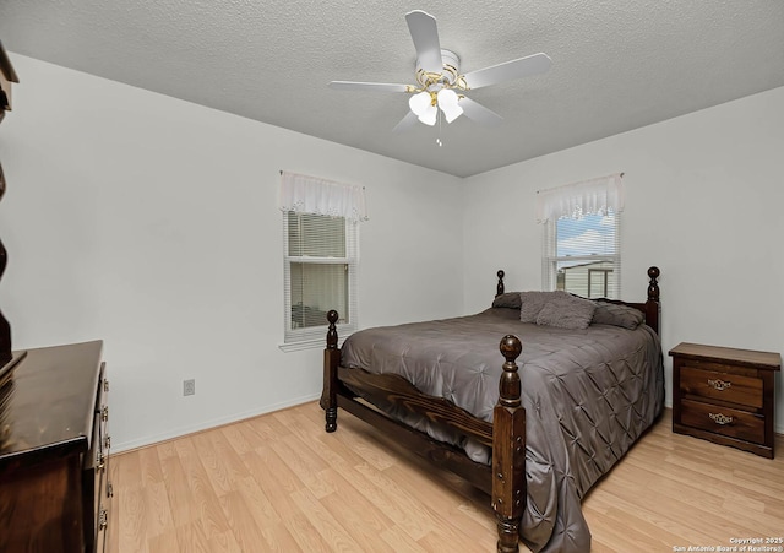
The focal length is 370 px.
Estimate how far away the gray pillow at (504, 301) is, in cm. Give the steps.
Endpoints: (492, 302), (521, 303)
Actual size ≈ 29.8 cm
Size in pixels = √((521 - 492)² + (303 - 302)²) = 29 px
Distance from the camera = focal length · actual size / size in pixels = 370 · 29.8 / 29 = 380.2 cm
